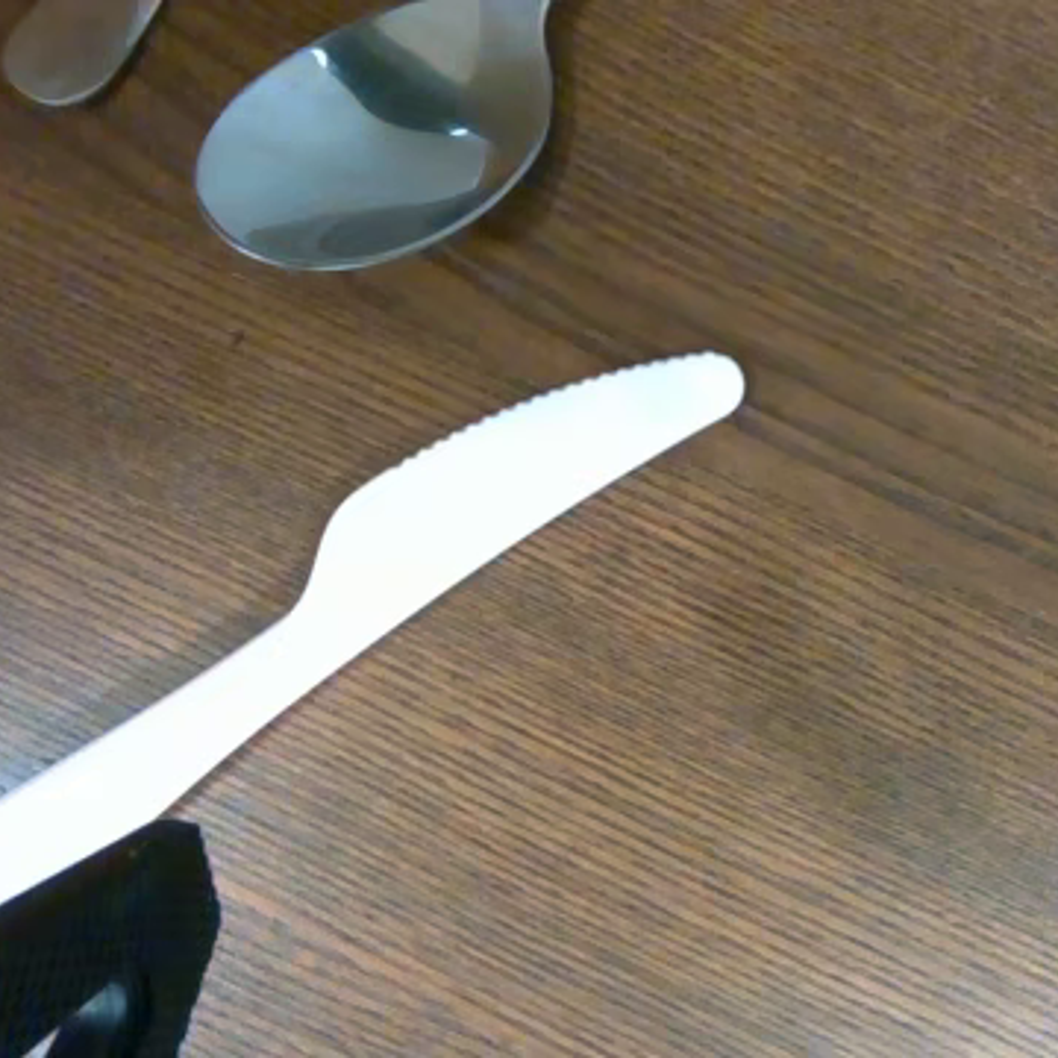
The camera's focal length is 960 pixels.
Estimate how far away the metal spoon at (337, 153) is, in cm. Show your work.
Physical size: about 6.0 cm
Edge pixels: (200, 202), (552, 77)
Size in pixels = sqrt((552 - 200)^2 + (202 - 77)^2) = 374 px
Distance from the camera = focal length * physical size / size in pixels = 960 * 6.0 / 374 = 15.4 cm
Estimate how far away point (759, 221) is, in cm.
16.5
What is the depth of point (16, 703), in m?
0.161
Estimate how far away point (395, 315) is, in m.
0.165
